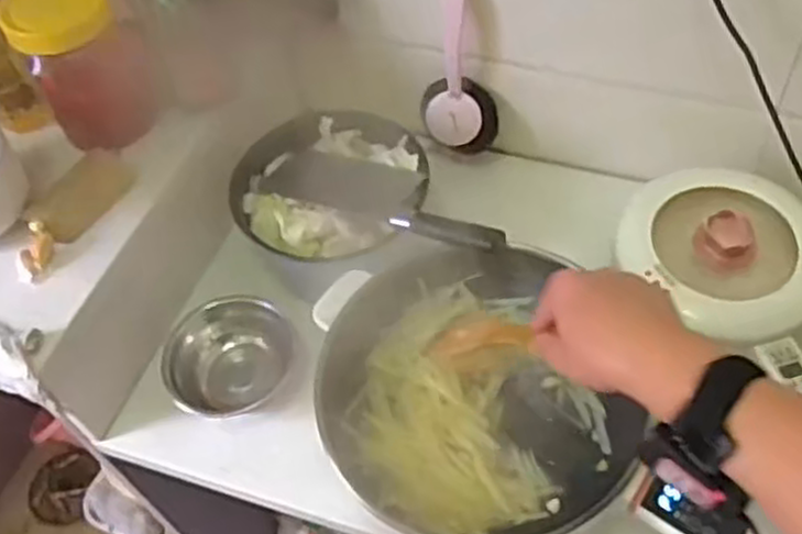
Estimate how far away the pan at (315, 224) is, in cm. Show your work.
Edge pixels: (229, 185), (425, 185)
Physical size ≈ 21.6 cm
Size in pixels = 425 - 229 = 196 px
Focal length ≈ 830 px
Distance from the camera = focal length · physical size / size in pixels = 830 · 21.6 / 196 = 91.5 cm
